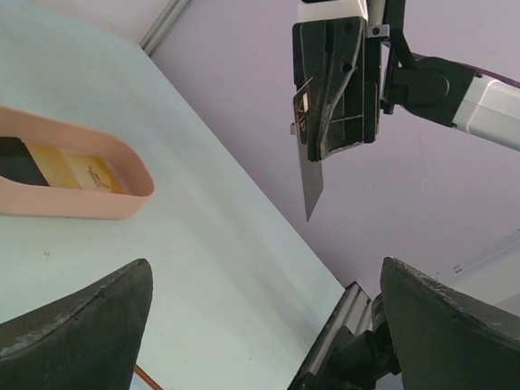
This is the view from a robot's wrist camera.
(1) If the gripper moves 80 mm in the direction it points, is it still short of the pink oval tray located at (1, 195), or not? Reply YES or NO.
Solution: YES
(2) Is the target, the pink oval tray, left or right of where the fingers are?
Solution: It's left for the pink oval tray.
